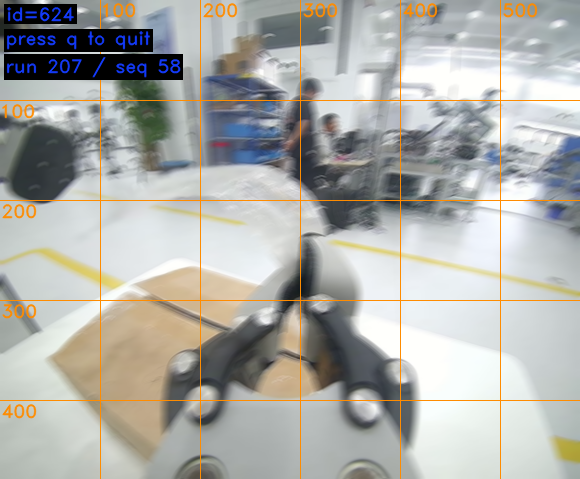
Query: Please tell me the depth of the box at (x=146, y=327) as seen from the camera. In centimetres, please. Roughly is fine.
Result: 27 cm.
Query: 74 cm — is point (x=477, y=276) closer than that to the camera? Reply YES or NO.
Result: NO.
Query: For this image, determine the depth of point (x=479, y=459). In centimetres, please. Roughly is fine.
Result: 28 cm.
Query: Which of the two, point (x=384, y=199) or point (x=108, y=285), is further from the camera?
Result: Point (x=384, y=199).
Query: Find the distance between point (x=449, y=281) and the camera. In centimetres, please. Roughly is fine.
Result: 171 cm.
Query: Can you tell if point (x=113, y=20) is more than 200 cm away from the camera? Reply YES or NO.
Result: YES.
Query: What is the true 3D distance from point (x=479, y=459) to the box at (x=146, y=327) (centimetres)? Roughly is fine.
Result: 49 cm.
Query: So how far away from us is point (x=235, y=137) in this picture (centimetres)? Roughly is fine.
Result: 336 cm.
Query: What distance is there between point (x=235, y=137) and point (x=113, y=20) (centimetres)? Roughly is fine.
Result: 348 cm.
